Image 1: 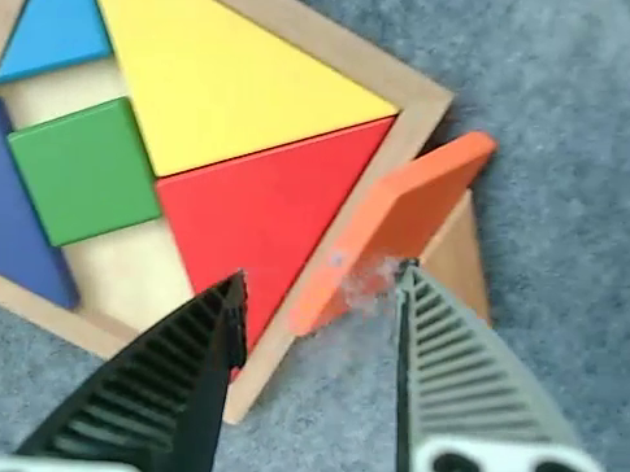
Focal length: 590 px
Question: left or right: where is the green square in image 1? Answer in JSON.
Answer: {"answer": "left"}

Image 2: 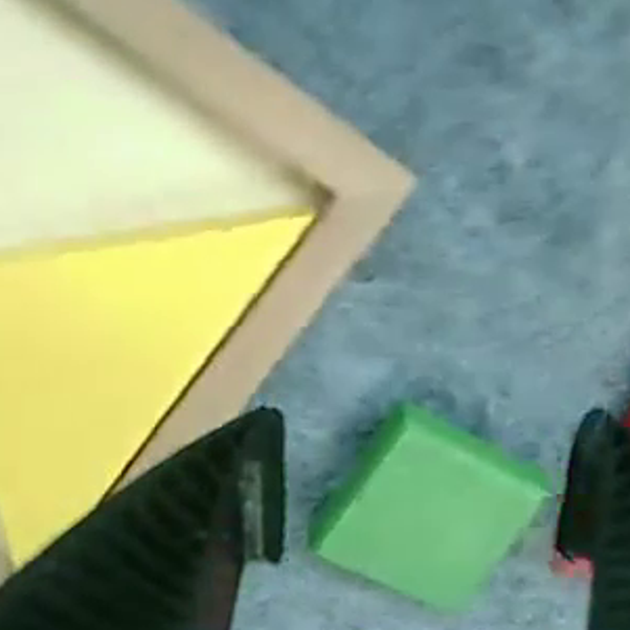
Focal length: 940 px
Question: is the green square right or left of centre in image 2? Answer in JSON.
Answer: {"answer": "right"}

